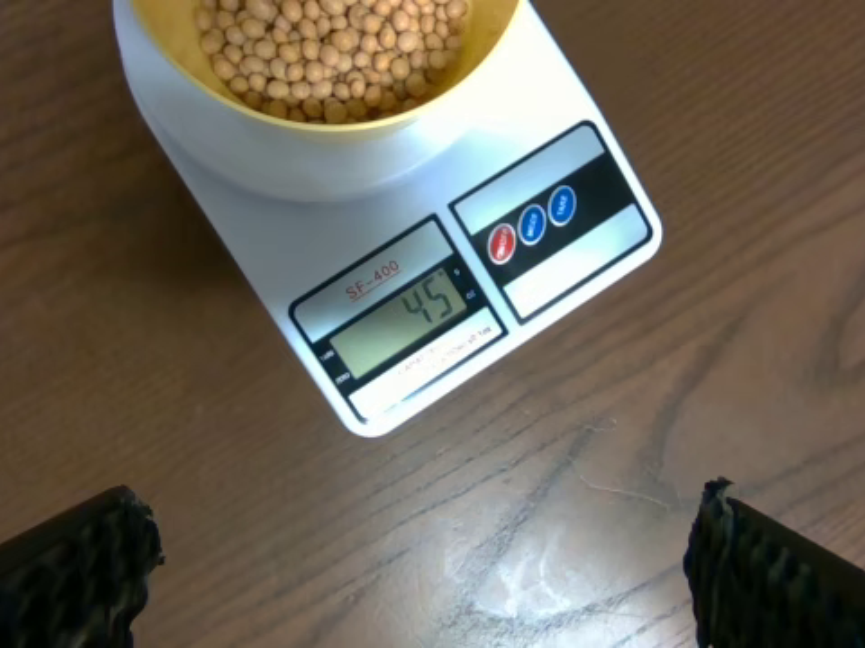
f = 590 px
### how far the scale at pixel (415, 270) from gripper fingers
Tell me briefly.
The gap is 14.0 cm.

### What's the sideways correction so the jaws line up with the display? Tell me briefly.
Maybe 0.8 cm left.

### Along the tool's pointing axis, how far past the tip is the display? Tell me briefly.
Roughly 13.2 cm ahead of the tips.

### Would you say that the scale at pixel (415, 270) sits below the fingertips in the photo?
No.

